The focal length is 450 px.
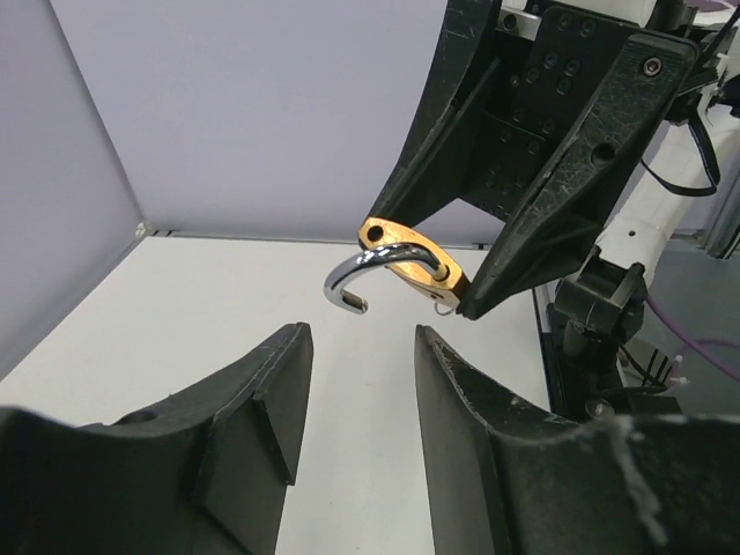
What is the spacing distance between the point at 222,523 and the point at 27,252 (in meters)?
0.772

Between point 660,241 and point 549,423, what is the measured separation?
0.468 metres

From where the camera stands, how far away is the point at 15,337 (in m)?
0.645

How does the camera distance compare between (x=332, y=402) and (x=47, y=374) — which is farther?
(x=47, y=374)

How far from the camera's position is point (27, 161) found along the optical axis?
2.142ft

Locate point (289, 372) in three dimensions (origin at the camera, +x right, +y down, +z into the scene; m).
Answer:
(-0.021, 0.023, 0.113)

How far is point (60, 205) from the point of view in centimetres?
71.3

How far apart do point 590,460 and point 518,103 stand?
0.210 metres

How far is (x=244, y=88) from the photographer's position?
71.2 centimetres

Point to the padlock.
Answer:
(414, 261)

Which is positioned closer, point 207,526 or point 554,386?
point 207,526

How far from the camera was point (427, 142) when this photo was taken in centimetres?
20.4

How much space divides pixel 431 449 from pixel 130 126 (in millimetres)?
872

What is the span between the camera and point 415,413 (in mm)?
519

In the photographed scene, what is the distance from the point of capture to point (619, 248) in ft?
1.520

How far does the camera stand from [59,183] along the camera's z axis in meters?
0.709

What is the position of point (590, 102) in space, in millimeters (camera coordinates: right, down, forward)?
(85, -71, 177)
